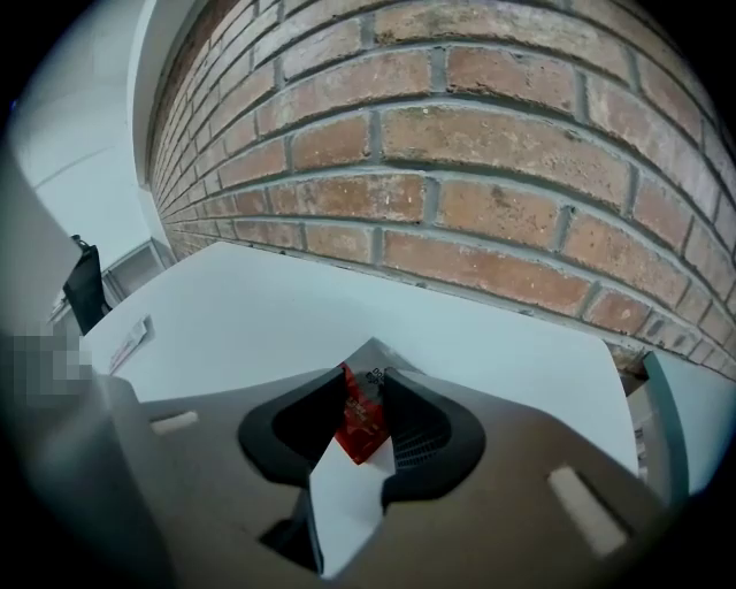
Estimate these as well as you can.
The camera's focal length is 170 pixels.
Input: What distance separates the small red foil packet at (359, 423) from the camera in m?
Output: 0.10 metres
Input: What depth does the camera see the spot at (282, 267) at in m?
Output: 0.25 metres
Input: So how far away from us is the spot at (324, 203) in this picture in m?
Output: 0.20 metres
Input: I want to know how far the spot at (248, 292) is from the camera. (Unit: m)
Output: 0.20 metres
